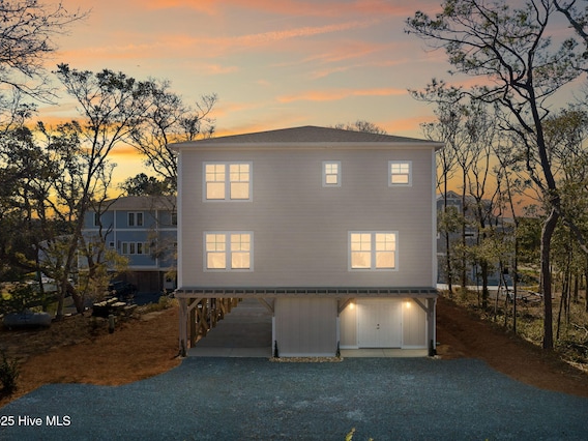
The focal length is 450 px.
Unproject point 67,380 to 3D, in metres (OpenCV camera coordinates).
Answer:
(-7.16, 5.07, 14.61)

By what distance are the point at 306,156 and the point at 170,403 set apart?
31.8 ft

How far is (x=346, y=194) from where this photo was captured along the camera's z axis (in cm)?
1735

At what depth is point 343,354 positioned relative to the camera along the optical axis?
56.3 feet

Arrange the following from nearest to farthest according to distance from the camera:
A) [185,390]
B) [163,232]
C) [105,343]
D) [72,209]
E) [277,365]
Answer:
[185,390] < [277,365] < [105,343] < [72,209] < [163,232]

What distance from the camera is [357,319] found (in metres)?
17.8

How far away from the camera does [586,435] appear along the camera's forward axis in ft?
34.0

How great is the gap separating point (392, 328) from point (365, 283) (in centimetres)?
224

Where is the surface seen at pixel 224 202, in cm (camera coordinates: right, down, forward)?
(-269, -70, 1760)

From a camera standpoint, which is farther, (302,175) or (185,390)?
(302,175)

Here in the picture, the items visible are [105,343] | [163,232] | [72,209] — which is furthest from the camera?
[163,232]

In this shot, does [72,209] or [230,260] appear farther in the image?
[72,209]

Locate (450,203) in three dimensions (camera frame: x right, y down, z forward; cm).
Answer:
(1673, -182, 4796)

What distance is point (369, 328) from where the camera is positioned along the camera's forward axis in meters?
17.8

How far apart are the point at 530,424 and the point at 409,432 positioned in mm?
3076

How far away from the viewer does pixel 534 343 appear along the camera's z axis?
63.9 feet

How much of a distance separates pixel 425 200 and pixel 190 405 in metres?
10.9

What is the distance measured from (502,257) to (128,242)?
3174 centimetres

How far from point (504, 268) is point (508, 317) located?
3614 millimetres

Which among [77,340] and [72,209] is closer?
[77,340]

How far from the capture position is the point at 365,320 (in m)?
17.8

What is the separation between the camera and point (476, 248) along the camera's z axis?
79.3 ft

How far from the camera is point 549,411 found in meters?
11.8
